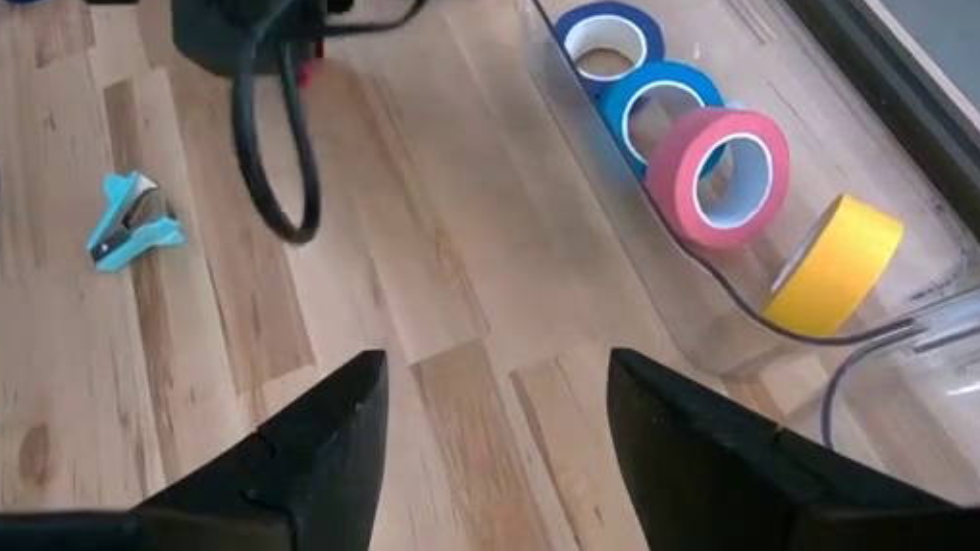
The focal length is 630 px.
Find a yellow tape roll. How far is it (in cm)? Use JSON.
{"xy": [848, 247], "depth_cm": 24.0}
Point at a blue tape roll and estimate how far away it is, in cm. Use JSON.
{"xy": [613, 26], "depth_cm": 34.0}
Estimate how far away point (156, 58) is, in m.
0.414
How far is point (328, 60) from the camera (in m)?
0.394
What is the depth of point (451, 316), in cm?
31.9
